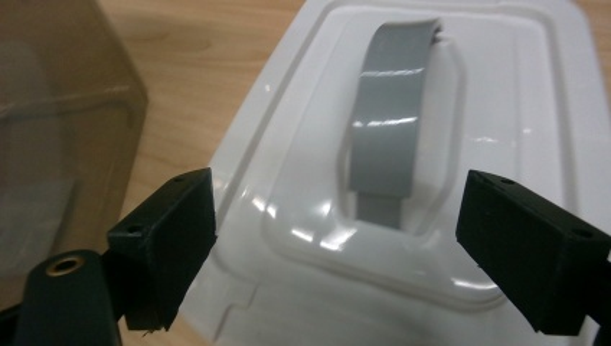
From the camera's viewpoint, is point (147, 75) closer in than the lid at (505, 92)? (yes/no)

no

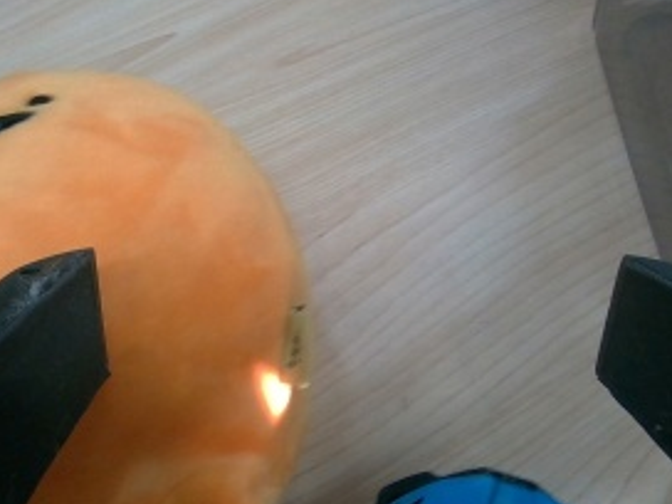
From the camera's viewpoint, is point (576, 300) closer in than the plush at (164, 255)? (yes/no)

no

